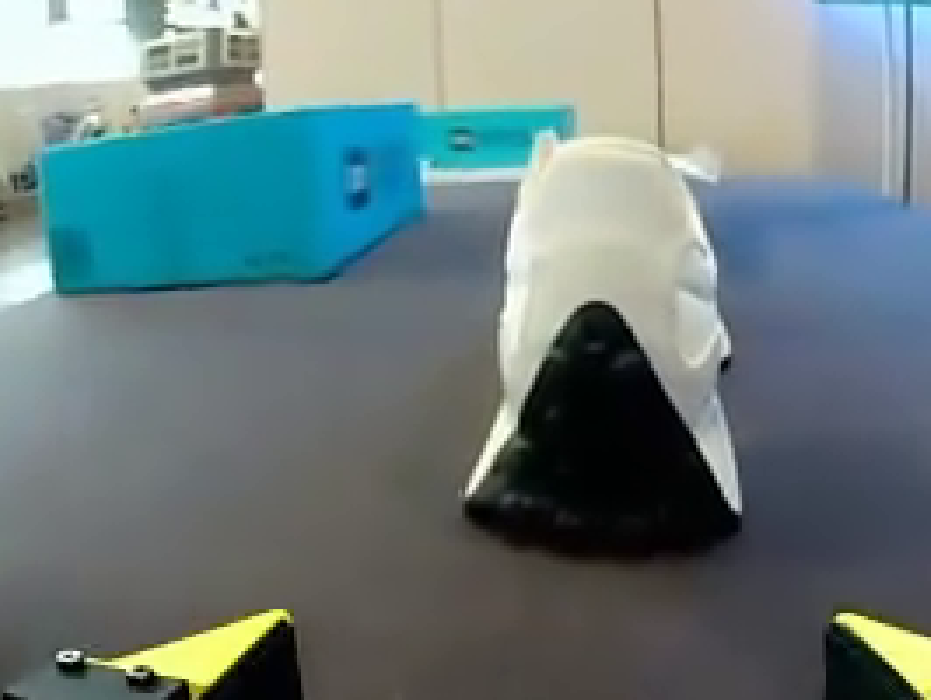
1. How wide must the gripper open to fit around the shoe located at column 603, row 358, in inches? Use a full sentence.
Measured across, the shoe located at column 603, row 358 comes to 2.8 in.
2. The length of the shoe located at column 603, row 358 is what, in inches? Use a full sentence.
At its longest, the shoe located at column 603, row 358 measures roughly 4.8 in.
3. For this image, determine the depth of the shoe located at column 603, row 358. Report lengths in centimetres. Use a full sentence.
From the lens, the shoe located at column 603, row 358 is about 20.1 cm away.
